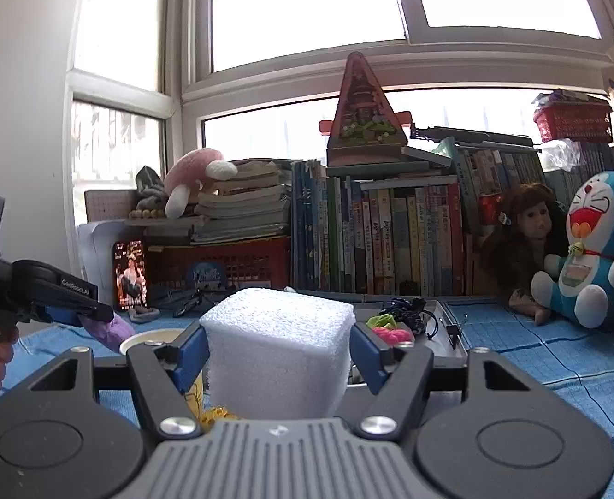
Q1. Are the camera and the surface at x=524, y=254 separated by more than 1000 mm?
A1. No

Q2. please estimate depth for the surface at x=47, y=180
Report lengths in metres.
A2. 0.513 m

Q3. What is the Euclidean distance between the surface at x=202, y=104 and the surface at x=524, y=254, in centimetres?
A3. 93.7 cm

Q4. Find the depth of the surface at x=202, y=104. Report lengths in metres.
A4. 0.948 m

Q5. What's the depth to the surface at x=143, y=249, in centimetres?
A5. 72.4 cm

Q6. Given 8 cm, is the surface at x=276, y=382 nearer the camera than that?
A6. No

